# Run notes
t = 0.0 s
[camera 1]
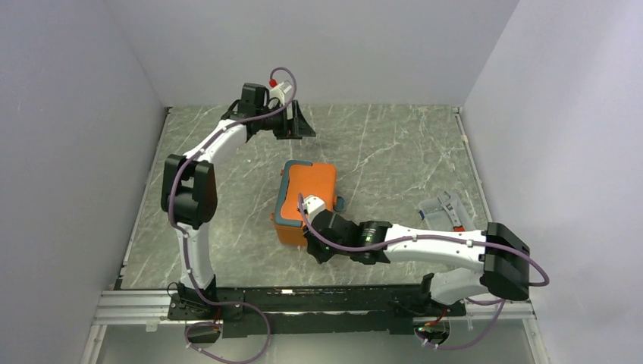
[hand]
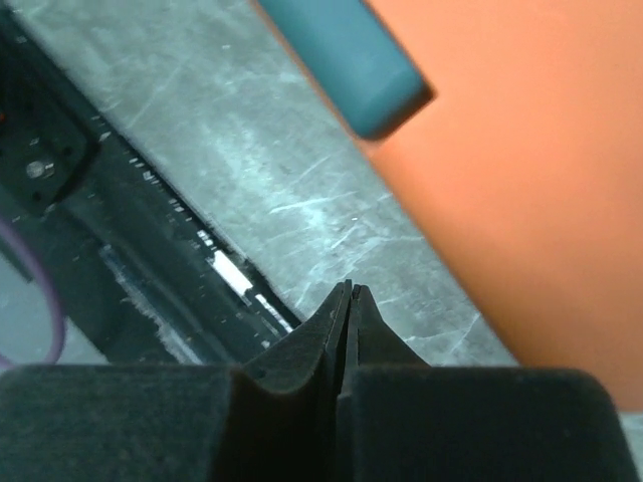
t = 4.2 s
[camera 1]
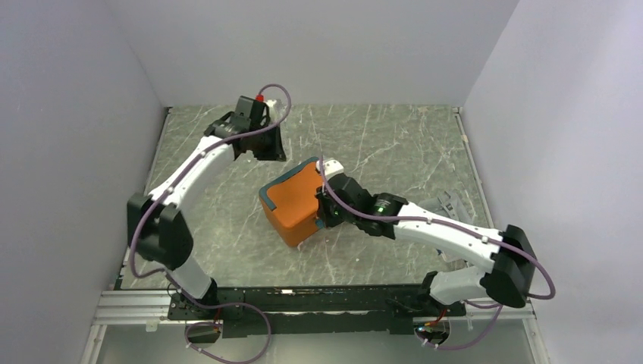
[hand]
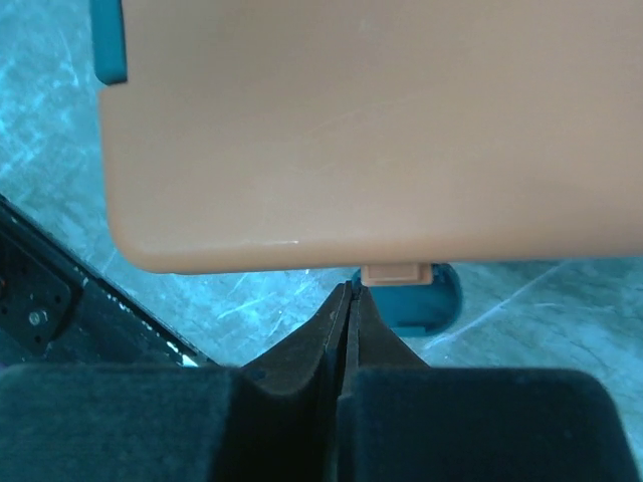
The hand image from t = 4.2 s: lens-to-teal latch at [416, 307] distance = 0.18 m
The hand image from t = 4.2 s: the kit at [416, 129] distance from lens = 0.13 m
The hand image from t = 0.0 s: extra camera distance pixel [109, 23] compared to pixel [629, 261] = 0.21 m
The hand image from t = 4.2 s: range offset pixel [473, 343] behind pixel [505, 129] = 0.16 m
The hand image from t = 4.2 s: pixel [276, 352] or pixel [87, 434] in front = pixel [87, 434]
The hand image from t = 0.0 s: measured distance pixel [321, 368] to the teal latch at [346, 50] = 0.06 m
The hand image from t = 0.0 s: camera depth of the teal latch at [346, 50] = 0.08 m
